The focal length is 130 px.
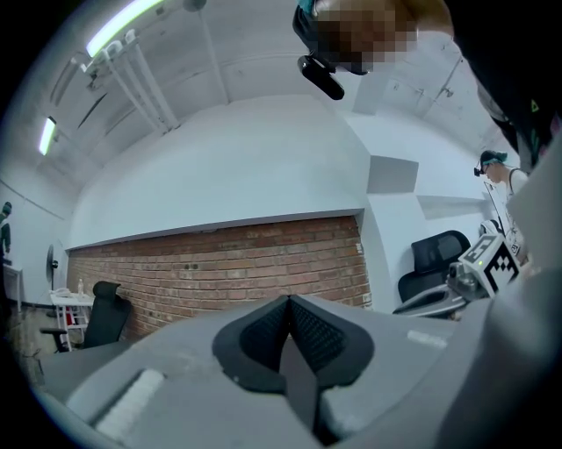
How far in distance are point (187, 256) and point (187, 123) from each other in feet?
5.08

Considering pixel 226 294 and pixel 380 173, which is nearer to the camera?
pixel 380 173

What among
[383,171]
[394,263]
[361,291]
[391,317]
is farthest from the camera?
[361,291]

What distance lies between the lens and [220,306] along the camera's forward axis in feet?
2.15

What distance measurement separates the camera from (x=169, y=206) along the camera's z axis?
73.4 cm

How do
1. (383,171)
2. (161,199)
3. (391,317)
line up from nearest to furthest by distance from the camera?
(391,317) < (383,171) < (161,199)

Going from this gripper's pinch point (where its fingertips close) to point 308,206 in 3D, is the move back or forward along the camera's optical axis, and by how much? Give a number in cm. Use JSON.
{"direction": "forward", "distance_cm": 58.9}

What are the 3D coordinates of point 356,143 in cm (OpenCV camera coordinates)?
(41.8, -47.1, 62.5)

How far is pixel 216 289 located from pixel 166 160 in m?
1.22

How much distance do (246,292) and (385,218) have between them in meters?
0.85

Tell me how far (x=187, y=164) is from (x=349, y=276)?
1392 mm

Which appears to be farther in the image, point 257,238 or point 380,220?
point 257,238

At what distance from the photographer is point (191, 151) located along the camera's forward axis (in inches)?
35.89

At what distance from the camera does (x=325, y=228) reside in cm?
79.3

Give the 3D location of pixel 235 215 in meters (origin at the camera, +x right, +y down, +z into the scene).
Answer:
(-0.258, -0.058, 0.693)

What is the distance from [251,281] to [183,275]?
0.47 meters

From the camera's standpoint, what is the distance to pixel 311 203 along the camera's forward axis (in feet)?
2.31

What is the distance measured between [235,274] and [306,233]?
1.567ft

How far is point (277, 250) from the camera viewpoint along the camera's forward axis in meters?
0.76

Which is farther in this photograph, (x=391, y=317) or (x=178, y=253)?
(x=178, y=253)

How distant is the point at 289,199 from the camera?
71.5cm

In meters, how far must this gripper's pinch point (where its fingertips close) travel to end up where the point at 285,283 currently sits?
0.64

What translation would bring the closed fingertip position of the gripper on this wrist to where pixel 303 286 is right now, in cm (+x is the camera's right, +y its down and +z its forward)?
(10.2, 28.0, 57.8)

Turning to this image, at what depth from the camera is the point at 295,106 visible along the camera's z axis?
1109 millimetres

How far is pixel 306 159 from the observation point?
81.8cm

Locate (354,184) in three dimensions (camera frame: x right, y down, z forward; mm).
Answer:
(440, -258, 745)

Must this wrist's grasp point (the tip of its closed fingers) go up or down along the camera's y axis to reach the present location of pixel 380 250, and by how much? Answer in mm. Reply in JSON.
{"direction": "down", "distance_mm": 70}
